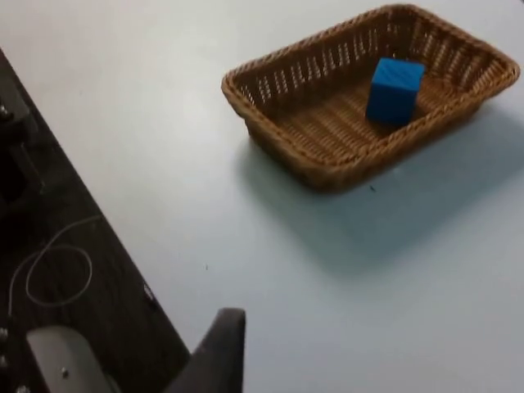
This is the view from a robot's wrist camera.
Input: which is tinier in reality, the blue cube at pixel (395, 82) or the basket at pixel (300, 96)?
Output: The blue cube.
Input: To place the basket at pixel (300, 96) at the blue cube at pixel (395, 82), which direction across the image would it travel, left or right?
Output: Right.
